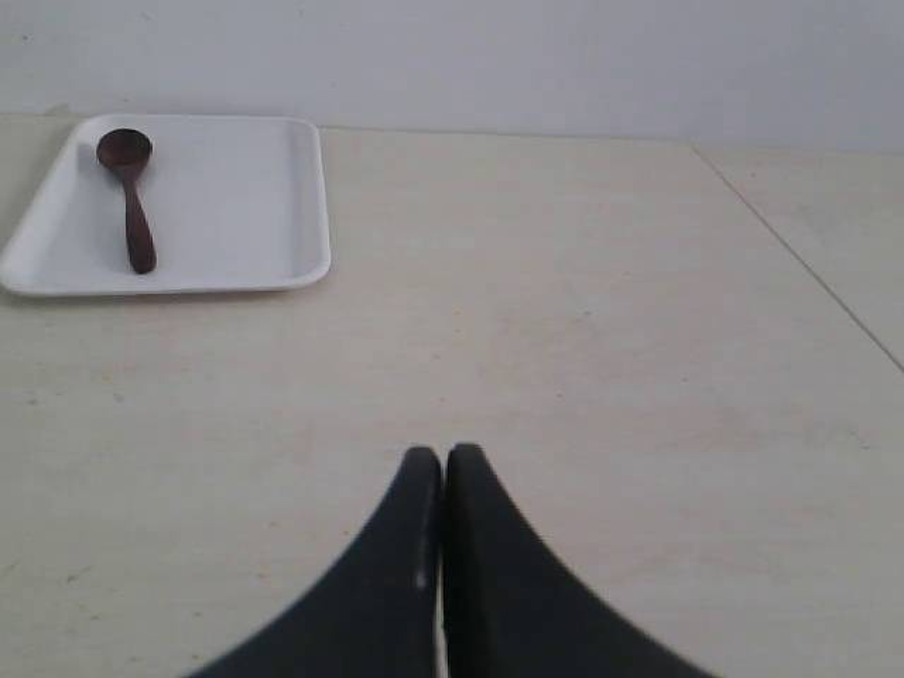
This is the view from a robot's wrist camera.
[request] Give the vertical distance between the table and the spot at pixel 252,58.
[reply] 5.9 centimetres.
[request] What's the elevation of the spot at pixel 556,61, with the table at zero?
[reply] 7.5 centimetres.
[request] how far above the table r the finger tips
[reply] 17.1 centimetres.
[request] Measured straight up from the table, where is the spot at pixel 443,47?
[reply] 8.0 centimetres.
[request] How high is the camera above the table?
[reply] 26.8 centimetres.
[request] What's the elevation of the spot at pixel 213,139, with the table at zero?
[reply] 0.0 centimetres.
